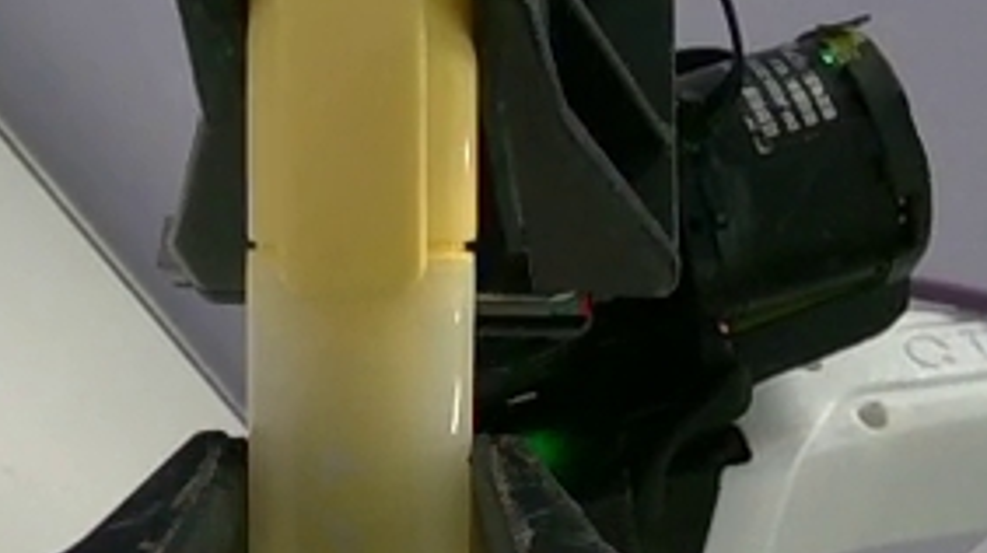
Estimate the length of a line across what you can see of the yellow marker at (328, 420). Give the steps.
Physical size ≈ 2.3 cm
Endpoints: (250, 420), (470, 420)
Apparent size = 470 − 250 = 220 px
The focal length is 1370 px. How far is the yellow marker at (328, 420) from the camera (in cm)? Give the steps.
Distance from the camera = focal length × physical size / apparent size = 1370 × 2.3 / 220 = 14.3 cm
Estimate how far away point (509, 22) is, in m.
0.138
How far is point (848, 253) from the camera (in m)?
0.295
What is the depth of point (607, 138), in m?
0.193
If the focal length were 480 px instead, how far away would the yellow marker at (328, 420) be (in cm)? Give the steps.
Distance from the camera = focal length × physical size / apparent size = 480 × 2.3 / 220 = 5.0 cm
